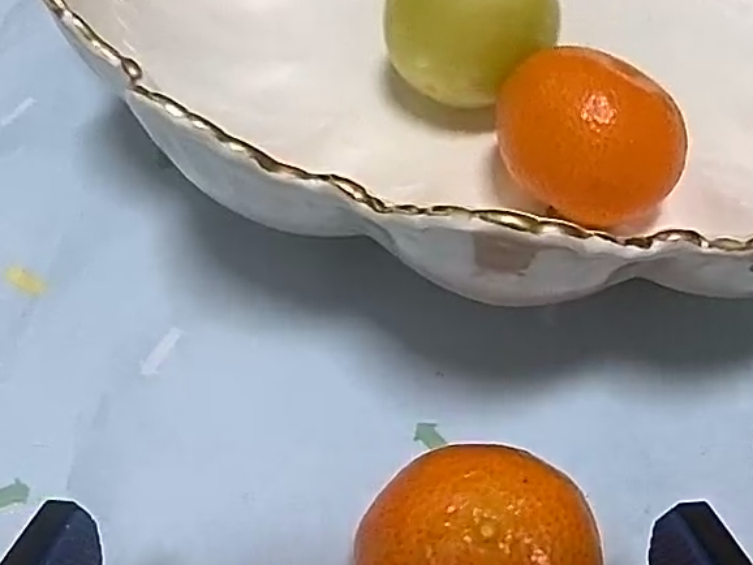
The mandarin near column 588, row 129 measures 4.5 centimeters across.
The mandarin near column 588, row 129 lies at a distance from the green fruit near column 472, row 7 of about 5.0 centimeters.
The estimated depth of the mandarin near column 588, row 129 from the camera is 16.7 centimeters.
